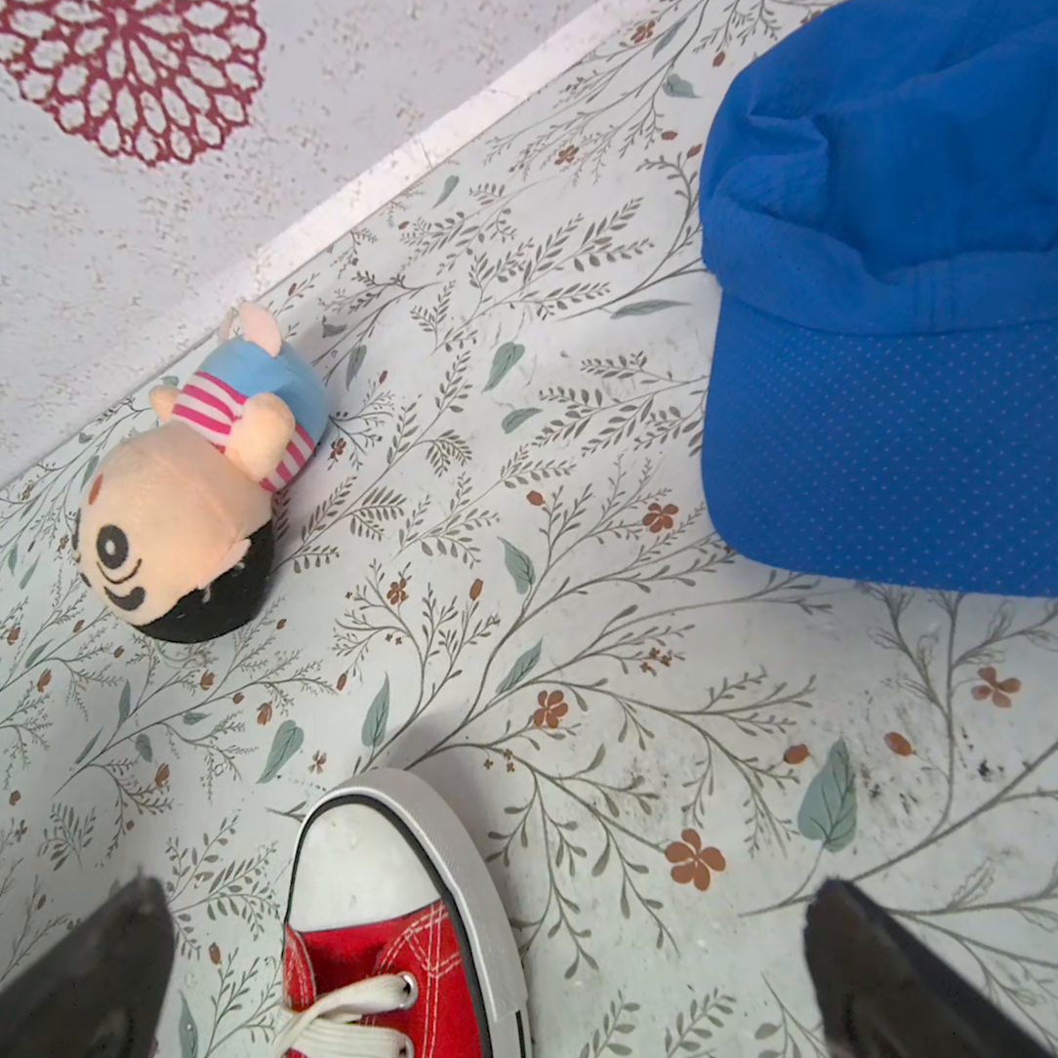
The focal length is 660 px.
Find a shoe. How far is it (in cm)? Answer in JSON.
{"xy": [405, 1045], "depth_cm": 21.7}
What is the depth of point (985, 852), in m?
0.197
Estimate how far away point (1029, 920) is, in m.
0.187
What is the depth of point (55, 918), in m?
0.375
